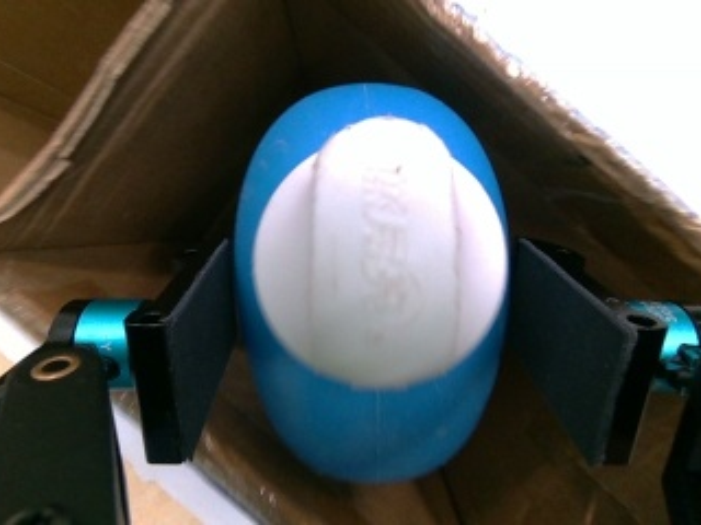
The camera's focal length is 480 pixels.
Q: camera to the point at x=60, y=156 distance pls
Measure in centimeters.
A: 8.8 cm
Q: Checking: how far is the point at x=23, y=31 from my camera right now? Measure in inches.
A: 6.8 in
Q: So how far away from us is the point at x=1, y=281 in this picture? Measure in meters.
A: 0.085 m
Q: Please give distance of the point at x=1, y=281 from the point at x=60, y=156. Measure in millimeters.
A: 26 mm
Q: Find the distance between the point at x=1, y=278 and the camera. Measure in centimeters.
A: 8.5 cm
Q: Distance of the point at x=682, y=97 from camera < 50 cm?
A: Yes
